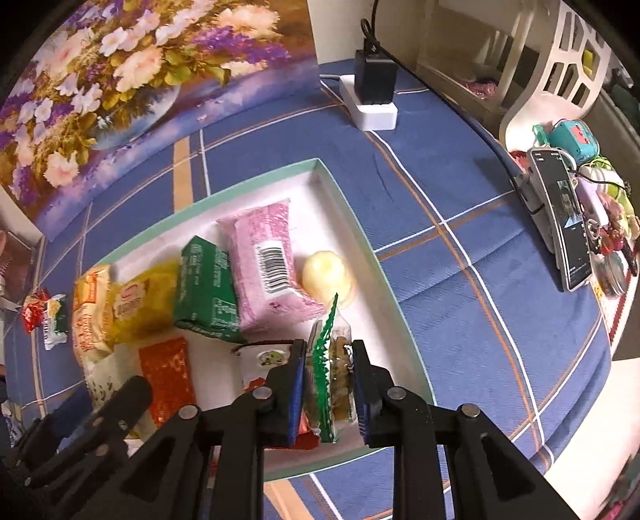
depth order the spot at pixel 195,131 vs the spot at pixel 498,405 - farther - The spot at pixel 195,131.
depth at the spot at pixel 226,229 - 0.18 metres.
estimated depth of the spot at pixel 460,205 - 0.21 metres.
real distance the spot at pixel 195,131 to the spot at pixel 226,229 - 0.24 metres.
